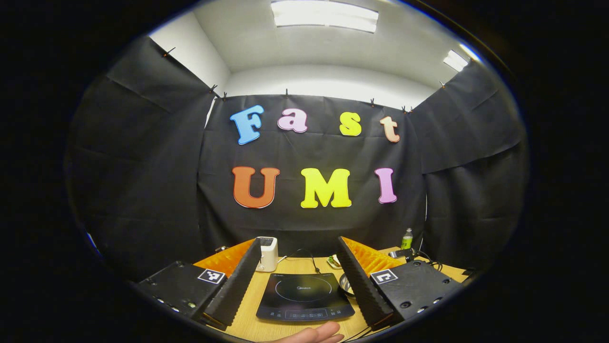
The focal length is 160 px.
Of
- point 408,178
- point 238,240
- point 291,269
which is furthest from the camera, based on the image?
point 408,178

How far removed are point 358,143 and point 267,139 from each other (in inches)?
27.19

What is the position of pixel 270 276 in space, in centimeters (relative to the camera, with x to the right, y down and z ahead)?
(-13.2, 46.9, 47.8)

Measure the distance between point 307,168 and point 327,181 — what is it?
6.57 inches

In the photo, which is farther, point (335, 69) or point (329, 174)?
point (335, 69)

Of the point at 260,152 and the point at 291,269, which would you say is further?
the point at 260,152

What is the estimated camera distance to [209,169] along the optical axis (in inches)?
35.65

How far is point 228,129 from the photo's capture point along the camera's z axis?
3.319ft

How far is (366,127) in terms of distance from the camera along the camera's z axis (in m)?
1.137

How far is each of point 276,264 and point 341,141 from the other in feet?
3.318

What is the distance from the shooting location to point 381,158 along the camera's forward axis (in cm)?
106.5

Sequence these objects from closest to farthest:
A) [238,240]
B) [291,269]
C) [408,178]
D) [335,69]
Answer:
[291,269] → [238,240] → [408,178] → [335,69]

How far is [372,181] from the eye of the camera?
1.013 m

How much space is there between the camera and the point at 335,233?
2.986ft

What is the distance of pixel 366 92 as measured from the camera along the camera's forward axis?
1.604m

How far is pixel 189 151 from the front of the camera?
789 mm

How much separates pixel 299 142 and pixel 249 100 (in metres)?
0.624

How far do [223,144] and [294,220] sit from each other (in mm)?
776

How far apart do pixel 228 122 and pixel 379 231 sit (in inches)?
57.30

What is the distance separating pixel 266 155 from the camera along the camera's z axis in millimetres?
1012

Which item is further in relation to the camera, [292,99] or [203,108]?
[292,99]

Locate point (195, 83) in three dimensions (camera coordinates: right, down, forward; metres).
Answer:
(-0.824, -0.792, 0.732)

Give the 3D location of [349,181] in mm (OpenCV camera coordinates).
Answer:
(323, 59, 1017)
